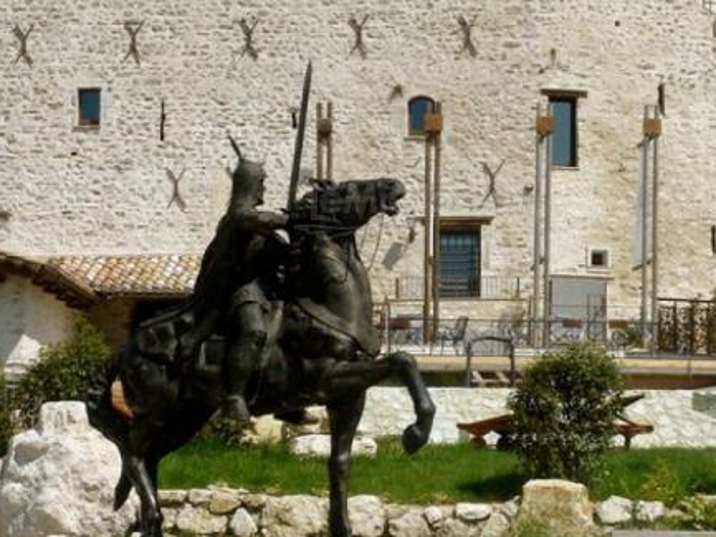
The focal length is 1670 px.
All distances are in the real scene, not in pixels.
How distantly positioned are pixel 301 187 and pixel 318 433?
15.8 meters

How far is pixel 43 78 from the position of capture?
37689 millimetres

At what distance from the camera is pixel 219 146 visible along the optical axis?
1454 inches

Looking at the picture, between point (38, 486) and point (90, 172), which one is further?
point (90, 172)

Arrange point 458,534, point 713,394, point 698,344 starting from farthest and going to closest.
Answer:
point 698,344
point 713,394
point 458,534

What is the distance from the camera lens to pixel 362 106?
36791 millimetres

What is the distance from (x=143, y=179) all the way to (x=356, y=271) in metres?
24.8

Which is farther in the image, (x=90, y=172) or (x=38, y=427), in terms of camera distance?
(x=90, y=172)

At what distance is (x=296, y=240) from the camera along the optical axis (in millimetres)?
13132

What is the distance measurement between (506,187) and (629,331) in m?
5.49

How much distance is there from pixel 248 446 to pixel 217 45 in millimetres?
17718

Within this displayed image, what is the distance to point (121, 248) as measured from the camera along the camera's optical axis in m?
37.1

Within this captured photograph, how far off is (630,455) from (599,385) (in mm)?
2035

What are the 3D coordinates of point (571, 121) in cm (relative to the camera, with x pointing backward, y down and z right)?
(-3684, -326, 473)

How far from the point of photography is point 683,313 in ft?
109

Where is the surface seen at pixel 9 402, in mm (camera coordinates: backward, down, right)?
(-24098, 1906, -4972)

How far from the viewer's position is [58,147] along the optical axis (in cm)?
3748

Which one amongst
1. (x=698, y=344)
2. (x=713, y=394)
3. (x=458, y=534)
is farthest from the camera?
(x=698, y=344)

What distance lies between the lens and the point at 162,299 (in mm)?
34912

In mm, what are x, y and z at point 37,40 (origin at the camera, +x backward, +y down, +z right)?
(-37790, -5147, -7230)

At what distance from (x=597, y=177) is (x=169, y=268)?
957 cm

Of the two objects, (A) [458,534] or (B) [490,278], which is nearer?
(A) [458,534]

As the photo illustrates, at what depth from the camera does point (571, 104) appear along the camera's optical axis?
36.9 m
